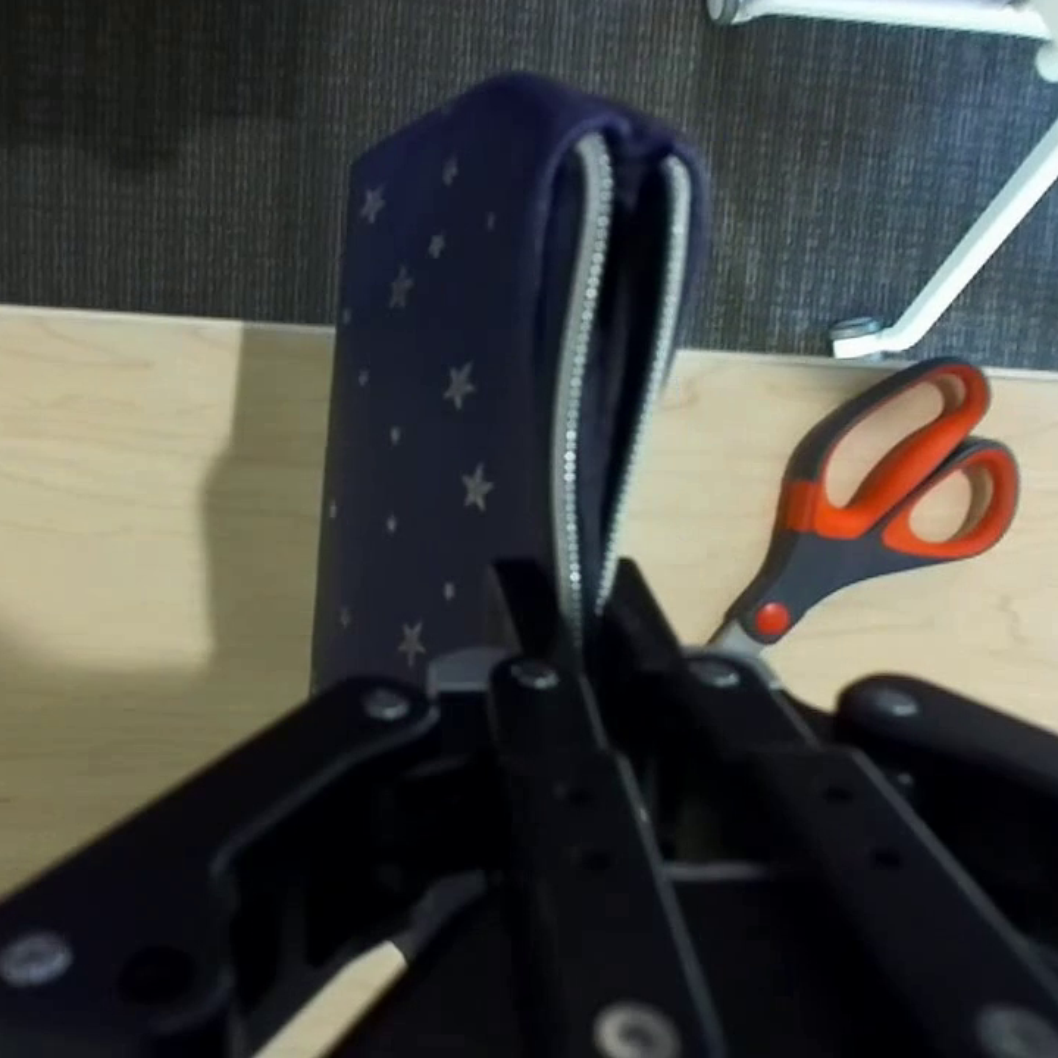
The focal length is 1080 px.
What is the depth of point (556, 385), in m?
0.16
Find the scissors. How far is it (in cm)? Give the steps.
Location: (850, 541)
Edge pixels: (812, 429), (877, 576)
Apparent span = √((877 − 812)² + (576 − 429)²) = 161 px
Actual span ≈ 5.7 cm
Distance from the camera = focal length × actual span / apparent span = 1080 × 5.7 / 161 = 38.2 cm
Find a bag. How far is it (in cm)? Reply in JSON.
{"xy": [529, 210], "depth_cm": 16.6}
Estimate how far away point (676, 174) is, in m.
0.15
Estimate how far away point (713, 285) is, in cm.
114.2
